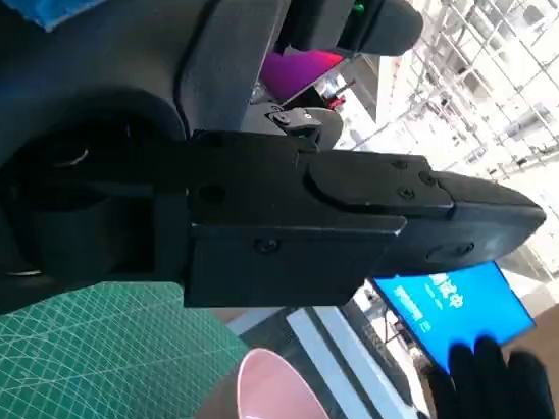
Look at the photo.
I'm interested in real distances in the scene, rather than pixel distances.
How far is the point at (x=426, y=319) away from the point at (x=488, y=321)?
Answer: Estimated: 18.1 centimetres.
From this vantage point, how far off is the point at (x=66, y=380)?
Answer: Estimated at 29.2 centimetres.
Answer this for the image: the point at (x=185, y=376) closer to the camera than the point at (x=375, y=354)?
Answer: Yes
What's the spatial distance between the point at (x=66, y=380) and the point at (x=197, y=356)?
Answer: The distance is about 18.5 centimetres.
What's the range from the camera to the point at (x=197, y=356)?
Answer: 46.2 centimetres, roughly.
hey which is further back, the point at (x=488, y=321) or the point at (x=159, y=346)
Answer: The point at (x=488, y=321) is deeper.
